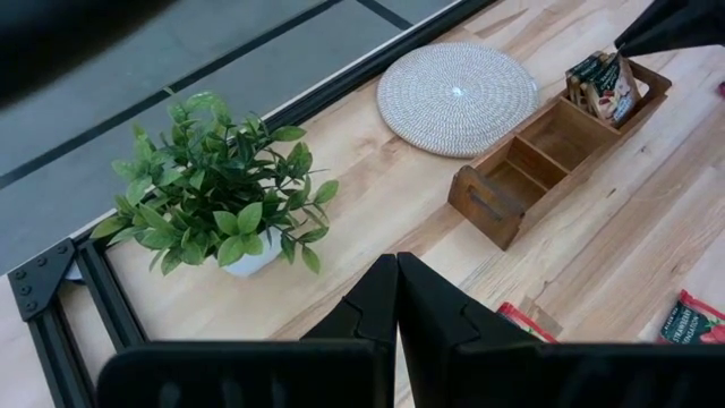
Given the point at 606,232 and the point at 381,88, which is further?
the point at 381,88

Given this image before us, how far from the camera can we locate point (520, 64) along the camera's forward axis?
19.44 inches

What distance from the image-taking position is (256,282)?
0.36m

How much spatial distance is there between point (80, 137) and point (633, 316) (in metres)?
2.06

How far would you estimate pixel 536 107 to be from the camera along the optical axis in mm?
443

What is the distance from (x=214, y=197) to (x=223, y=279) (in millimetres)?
117

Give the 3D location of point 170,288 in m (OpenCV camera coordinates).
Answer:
(-0.192, 0.080, 0.360)

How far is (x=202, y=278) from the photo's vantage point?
36.4cm

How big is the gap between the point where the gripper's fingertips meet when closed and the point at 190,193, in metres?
0.21

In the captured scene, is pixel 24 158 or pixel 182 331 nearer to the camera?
pixel 182 331

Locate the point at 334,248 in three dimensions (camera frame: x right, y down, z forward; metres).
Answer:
(-0.030, 0.042, 0.372)

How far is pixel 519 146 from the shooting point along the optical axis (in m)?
0.38

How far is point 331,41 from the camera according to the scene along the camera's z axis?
187.8cm

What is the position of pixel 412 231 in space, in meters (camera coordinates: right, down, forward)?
(0.050, 0.025, 0.377)

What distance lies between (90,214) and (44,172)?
36.0 centimetres

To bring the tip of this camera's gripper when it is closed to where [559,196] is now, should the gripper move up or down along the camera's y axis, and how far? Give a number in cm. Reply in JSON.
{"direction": "up", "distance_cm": 3.0}

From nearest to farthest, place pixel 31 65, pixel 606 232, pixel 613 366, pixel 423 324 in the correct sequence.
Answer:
pixel 613 366
pixel 423 324
pixel 606 232
pixel 31 65

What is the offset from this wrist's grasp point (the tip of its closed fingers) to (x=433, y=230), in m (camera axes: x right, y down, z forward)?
(0.060, 0.004, 0.267)

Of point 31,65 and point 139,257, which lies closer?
point 139,257

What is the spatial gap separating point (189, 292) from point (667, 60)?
649 mm

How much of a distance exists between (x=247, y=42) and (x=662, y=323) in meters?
2.06

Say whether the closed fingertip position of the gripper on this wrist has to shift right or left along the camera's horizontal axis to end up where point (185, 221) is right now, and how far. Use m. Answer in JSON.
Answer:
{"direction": "left", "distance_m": 0.137}

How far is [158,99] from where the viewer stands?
1.74 m

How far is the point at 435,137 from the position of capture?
0.43 m

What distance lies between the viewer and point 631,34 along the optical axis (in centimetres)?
35.8

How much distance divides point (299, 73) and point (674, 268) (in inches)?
66.92

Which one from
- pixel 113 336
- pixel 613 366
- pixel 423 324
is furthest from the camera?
pixel 113 336
